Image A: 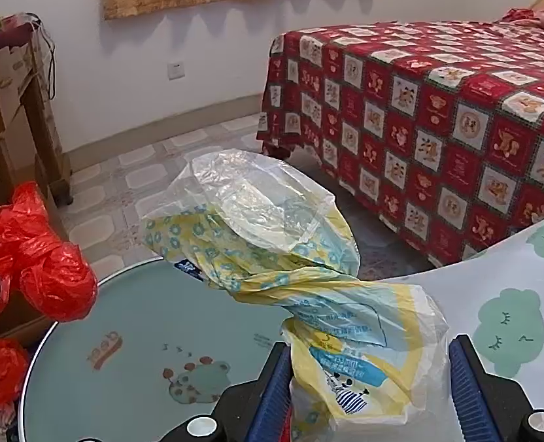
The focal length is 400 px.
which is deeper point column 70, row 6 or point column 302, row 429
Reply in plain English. That's point column 70, row 6.
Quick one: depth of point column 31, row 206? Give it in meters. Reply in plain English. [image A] 0.206 m from the camera.
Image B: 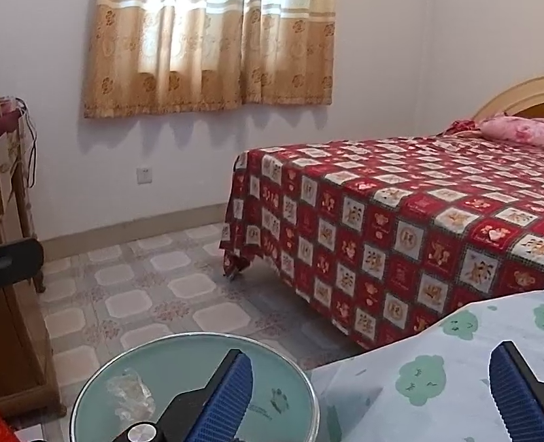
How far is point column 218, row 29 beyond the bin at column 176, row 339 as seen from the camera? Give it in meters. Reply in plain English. Close to 1.678 m.
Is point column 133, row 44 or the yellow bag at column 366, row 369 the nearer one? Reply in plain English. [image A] The yellow bag at column 366, row 369 is closer.
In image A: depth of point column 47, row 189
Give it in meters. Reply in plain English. Approximately 1.123 m.
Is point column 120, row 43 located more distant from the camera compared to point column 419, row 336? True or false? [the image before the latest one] True
